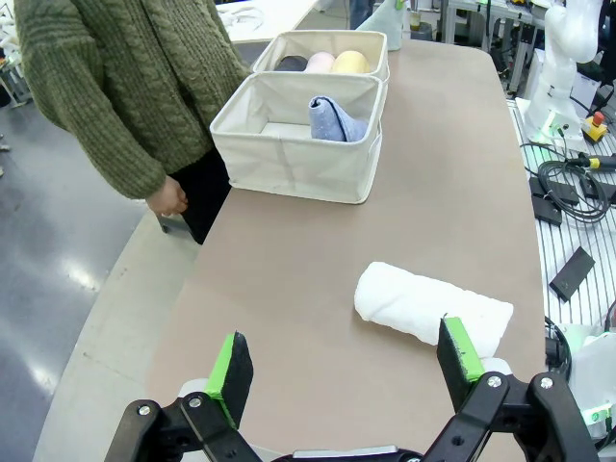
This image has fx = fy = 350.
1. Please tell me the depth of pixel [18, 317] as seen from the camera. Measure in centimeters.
Looks like 156.9 cm.
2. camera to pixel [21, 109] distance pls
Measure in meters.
Pixel [21, 109] sits about 3.420 m away.
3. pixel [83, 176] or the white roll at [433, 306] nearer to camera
The white roll at [433, 306] sits closer.
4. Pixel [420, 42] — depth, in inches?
Close to 39.1 in.
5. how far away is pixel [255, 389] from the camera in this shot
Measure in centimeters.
The camera is 45.4 cm from pixel [255, 389].
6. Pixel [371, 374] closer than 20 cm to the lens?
no
